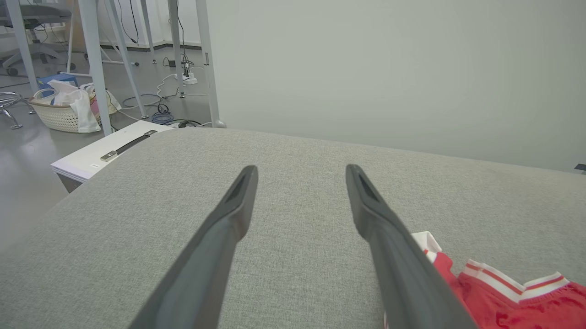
Relative to the camera, the spot at 461,48 is deeper than the spot at 115,264 by 30.4 centimeters.
Comparing the spot at 67,260 and the spot at 101,27, the more distant object is the spot at 101,27.
The spot at 493,91 has a depth from the camera of 56.3 centimeters.
Out of the spot at 103,296 and the spot at 399,256, closest to the camera is the spot at 399,256.
